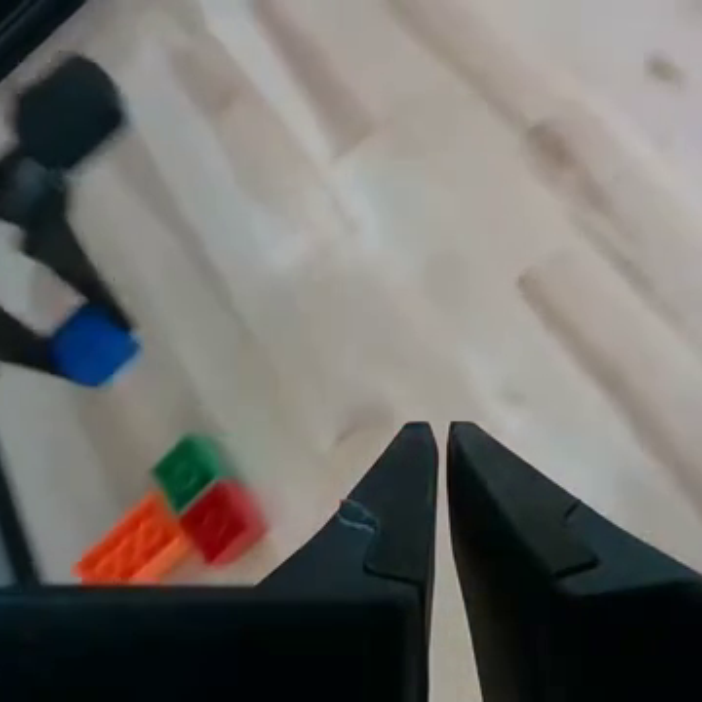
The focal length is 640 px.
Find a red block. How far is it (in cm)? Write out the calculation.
Position in the image: (223, 519)
Edges: (197, 545), (250, 499)
Apparent span = sqrt((250 - 197)^2 + (545 - 499)^2) = 70 px
Actual span: about 3.4 cm
Distance = focal length * actual span / apparent span = 640 * 3.4 / 70 = 31.1 cm
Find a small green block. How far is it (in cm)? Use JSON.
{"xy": [188, 468], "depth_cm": 33.6}
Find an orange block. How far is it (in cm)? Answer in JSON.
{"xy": [145, 546], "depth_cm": 33.4}
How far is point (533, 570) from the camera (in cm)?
6.4
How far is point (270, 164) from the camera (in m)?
0.397
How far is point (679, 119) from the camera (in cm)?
31.5
